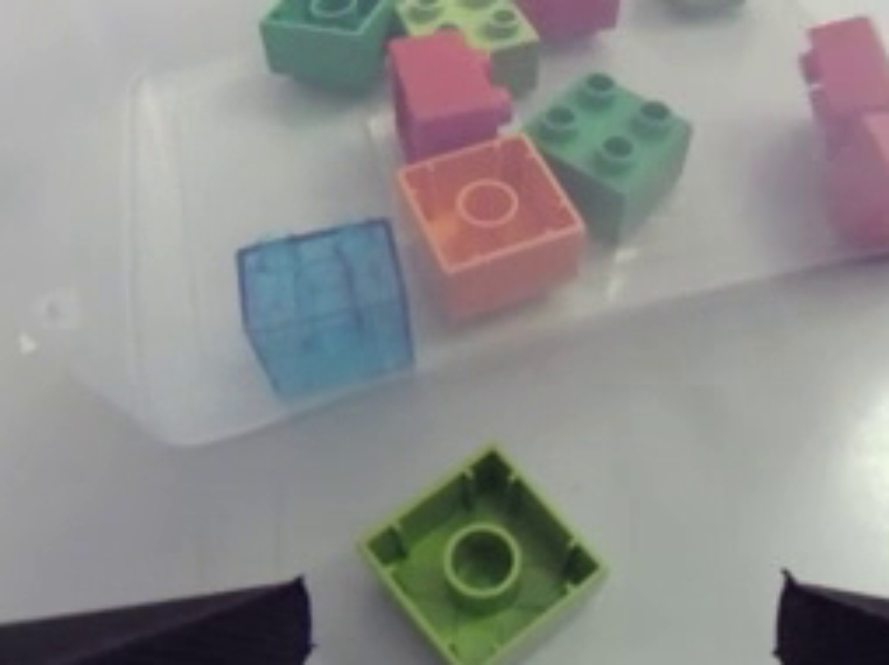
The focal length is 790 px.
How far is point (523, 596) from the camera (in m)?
0.138
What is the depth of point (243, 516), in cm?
15.6
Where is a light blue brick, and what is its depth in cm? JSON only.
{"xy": [344, 348], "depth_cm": 15.7}
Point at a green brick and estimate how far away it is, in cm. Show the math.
Pixel: (484, 565)
Edge pixels: (427, 492), (540, 634)
Apparent size = sqrt((540 - 427)^2 + (634 - 492)^2) = 181 px
Physical size ≈ 3.3 cm
Distance = focal length * physical size / apparent size = 790 * 3.3 / 181 = 14.4 cm
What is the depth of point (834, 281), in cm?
19.1
